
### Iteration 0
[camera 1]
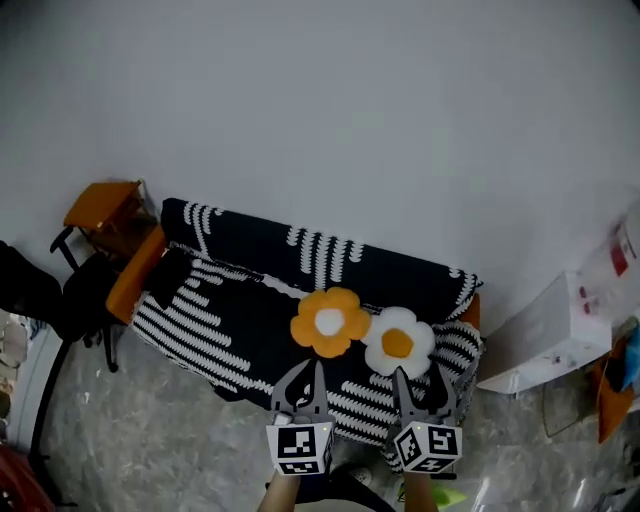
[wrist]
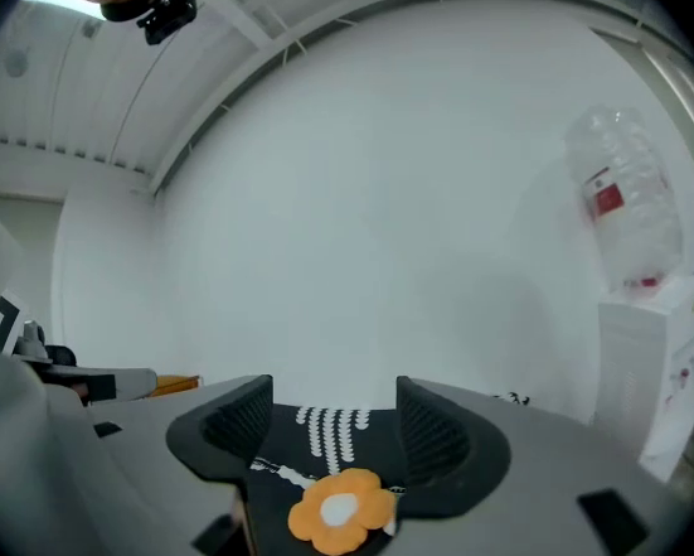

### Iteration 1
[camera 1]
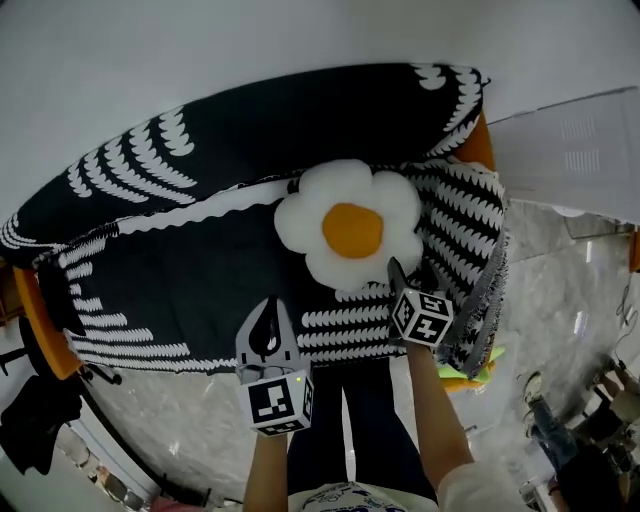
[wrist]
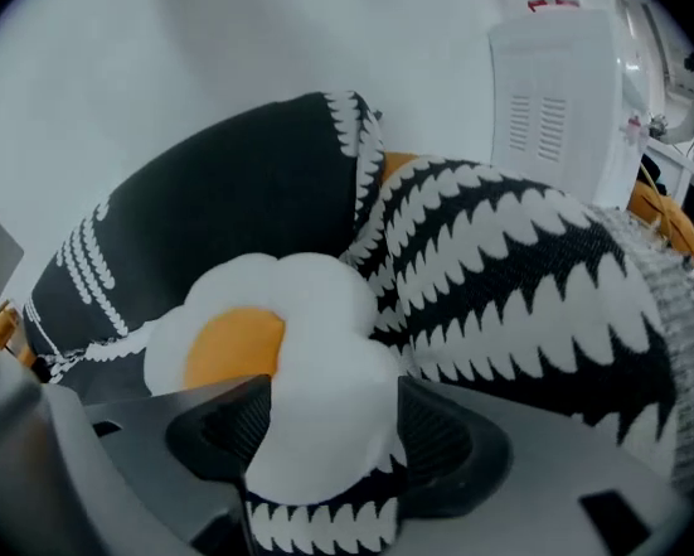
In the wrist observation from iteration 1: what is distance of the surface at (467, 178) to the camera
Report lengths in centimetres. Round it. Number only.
13
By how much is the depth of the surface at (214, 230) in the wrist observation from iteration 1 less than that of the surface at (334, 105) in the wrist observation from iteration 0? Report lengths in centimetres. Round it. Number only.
47
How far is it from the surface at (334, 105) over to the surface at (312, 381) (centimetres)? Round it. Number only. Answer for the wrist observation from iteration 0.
123
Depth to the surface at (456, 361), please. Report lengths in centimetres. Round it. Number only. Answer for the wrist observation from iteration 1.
12
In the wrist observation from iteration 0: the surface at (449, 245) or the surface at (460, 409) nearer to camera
surface at (460, 409)
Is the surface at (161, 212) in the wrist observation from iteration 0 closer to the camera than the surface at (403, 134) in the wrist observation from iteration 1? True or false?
false
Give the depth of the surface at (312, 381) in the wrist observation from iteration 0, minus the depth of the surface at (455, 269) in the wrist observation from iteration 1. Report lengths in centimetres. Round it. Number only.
58
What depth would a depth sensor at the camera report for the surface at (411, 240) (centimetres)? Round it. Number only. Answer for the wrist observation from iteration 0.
60
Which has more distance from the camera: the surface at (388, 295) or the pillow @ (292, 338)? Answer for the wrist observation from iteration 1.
surface at (388, 295)
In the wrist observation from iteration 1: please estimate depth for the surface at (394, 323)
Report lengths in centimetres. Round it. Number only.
23
